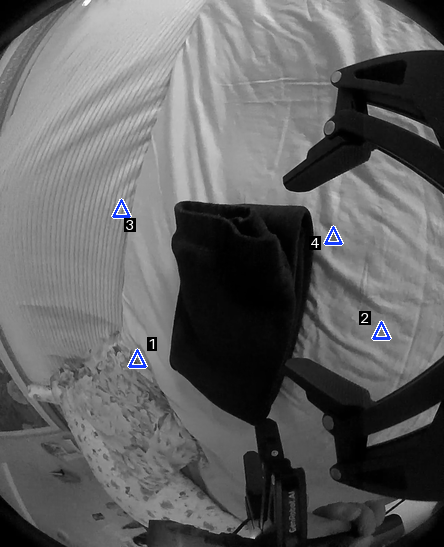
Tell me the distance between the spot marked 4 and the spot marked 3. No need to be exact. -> 15 inches
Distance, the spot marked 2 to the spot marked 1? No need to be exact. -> 21 inches
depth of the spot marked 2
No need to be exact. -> 6 inches
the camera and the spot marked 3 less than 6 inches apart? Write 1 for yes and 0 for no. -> 0
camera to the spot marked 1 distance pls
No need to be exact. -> 19 inches
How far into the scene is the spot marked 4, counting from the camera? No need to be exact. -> 7 inches
